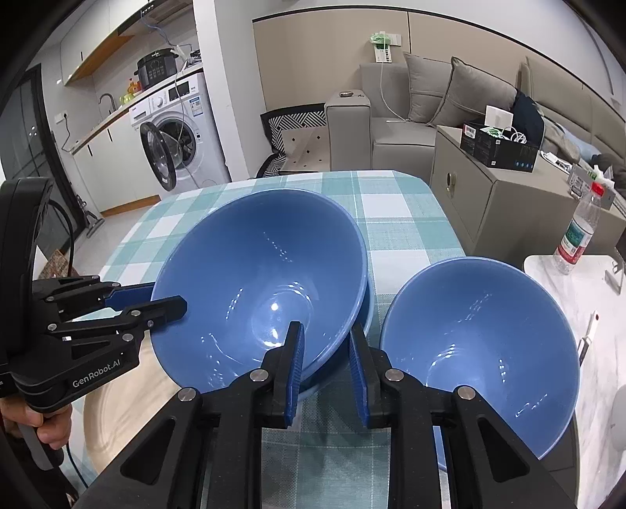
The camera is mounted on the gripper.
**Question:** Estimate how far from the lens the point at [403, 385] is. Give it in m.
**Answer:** The point at [403, 385] sits about 0.072 metres away.

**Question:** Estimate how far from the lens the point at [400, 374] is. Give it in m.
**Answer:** The point at [400, 374] sits about 0.078 metres away.

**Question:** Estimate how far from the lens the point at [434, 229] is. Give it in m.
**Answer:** The point at [434, 229] sits about 0.335 metres away.

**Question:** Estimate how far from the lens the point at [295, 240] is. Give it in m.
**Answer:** The point at [295, 240] sits about 0.209 metres away.

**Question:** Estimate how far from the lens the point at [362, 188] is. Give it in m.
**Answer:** The point at [362, 188] sits about 0.432 metres away.

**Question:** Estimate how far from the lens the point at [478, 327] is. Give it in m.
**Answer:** The point at [478, 327] sits about 0.183 metres away.

